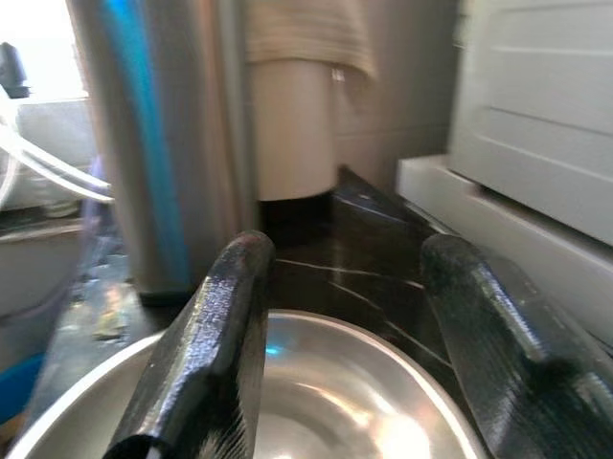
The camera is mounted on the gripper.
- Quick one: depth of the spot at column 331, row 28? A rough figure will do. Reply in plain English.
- 35 centimetres or so.
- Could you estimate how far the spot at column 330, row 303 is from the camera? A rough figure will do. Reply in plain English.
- About 30 centimetres from the camera.
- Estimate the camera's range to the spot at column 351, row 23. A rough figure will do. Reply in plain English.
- I'd say 35 centimetres.
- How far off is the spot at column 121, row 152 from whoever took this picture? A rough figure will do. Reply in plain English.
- That's 25 centimetres.
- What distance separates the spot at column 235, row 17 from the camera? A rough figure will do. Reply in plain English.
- Somewhere near 23 centimetres.
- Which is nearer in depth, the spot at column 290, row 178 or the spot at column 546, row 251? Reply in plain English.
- I'd say the spot at column 546, row 251.
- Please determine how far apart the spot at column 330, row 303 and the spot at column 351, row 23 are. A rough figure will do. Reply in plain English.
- Looks like 26 centimetres.
